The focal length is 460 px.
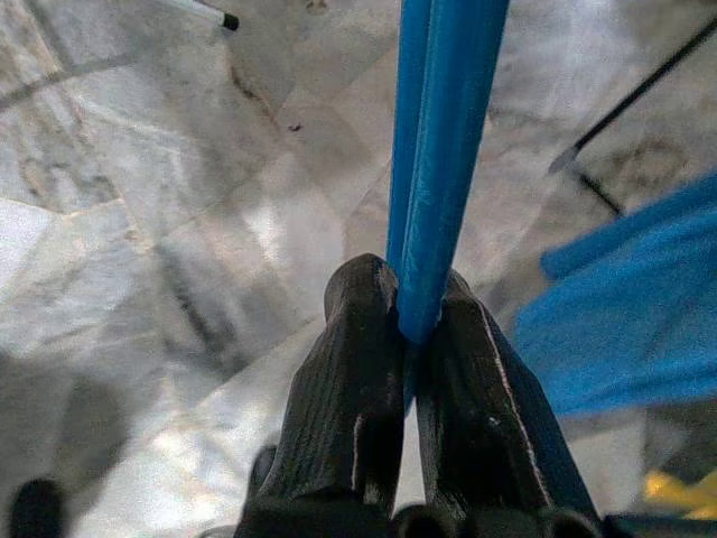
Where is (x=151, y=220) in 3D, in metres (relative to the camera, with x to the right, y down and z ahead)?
(-0.352, -0.079, 0.785)

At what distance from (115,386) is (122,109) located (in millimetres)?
493

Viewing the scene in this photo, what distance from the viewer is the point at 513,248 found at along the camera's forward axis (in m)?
0.886

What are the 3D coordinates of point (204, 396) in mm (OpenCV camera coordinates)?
(-238, 204, 716)

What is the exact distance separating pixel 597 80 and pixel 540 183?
0.310m

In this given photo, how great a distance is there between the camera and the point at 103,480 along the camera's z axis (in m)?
0.659

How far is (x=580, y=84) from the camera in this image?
100.7cm

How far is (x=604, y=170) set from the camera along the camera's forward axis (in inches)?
37.49

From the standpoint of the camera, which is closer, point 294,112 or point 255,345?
point 255,345

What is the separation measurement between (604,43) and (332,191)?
0.750 meters

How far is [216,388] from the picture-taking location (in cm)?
72.2

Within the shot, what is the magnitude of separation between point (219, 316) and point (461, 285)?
72.1 cm

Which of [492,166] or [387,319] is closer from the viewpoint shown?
[387,319]

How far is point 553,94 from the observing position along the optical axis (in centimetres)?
98.8

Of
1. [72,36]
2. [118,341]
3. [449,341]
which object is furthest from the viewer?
[72,36]

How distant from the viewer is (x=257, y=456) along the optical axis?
0.705 metres

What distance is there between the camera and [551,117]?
97.3cm

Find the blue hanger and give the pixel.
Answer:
[443, 157]
